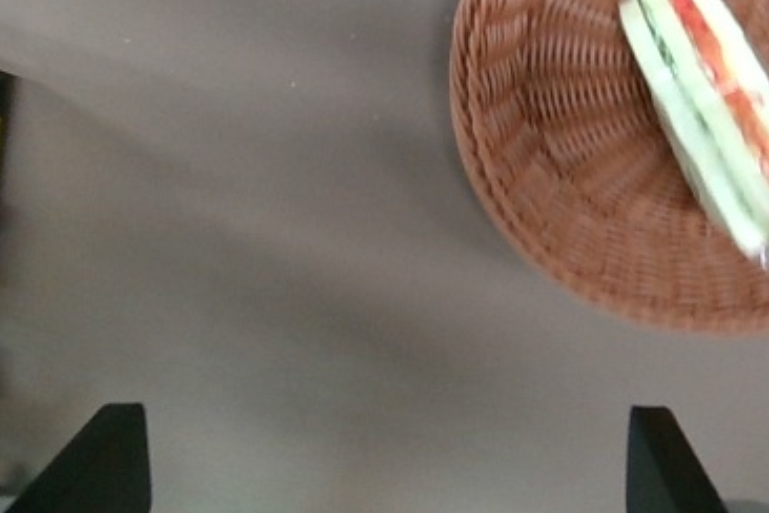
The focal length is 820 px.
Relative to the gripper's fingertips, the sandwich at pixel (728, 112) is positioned 143 mm to the right, 35 mm up and 233 mm forward.
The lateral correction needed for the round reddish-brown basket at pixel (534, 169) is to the right.
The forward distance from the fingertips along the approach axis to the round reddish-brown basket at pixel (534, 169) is 315 mm.
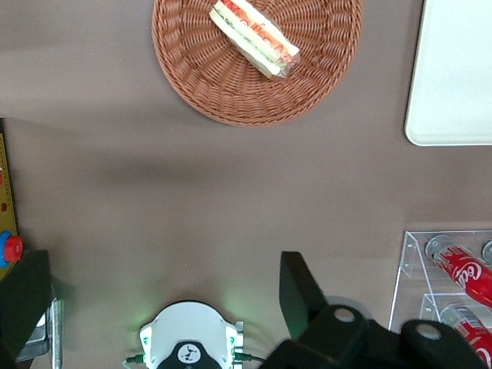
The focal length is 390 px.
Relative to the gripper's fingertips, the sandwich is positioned 91 mm to the right, 121 mm up and 375 mm forward.
